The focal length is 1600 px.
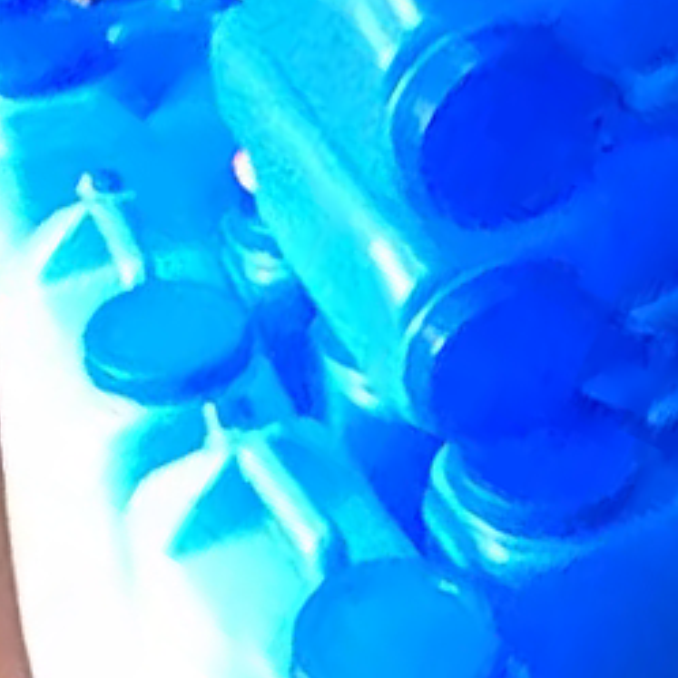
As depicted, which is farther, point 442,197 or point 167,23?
point 167,23

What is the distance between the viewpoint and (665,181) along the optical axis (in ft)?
3.618

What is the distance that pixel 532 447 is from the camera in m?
1.199

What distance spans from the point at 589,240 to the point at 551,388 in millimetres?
117

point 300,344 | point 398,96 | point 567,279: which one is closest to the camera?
point 398,96

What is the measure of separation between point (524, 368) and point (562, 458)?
0.240ft

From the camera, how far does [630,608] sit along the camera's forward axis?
1.208 meters

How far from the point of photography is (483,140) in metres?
0.968

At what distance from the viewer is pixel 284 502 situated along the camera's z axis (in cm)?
108.6

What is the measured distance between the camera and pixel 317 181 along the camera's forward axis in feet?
3.731

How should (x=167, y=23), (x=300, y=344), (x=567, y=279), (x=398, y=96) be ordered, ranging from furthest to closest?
(x=167, y=23) > (x=300, y=344) > (x=567, y=279) > (x=398, y=96)

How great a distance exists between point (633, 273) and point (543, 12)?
295 millimetres

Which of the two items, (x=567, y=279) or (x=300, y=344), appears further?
(x=300, y=344)

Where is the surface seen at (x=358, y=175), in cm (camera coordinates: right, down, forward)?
(1.3, -10.9, 105.9)

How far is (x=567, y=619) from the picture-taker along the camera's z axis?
121.5 cm

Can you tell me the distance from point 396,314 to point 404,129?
0.164 metres

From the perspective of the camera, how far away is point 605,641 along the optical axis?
4.010ft

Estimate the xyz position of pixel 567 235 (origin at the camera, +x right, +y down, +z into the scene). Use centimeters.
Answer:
(16.1, -7.3, 112.0)

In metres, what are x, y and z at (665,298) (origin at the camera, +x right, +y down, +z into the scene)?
(0.232, -0.029, 1.131)

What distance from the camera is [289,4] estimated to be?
1.112 meters

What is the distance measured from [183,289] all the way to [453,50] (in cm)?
43.9

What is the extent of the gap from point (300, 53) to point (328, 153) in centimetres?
7.5

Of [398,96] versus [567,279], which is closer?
[398,96]
